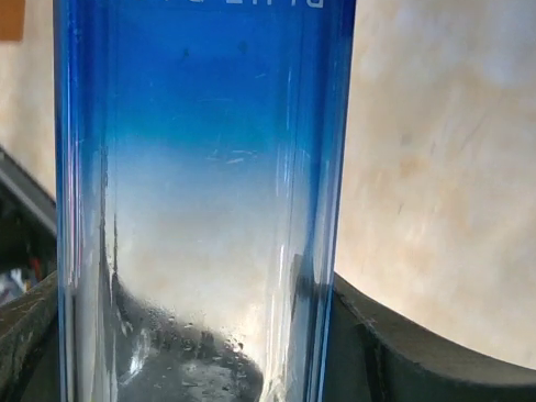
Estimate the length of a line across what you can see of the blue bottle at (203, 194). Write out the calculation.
True size ≈ 5.8 cm
Endpoints: (57, 194), (337, 194)
Apparent size = 337 − 57 = 280 px
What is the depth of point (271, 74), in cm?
9.2
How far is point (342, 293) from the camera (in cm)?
10.7
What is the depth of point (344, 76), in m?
0.097
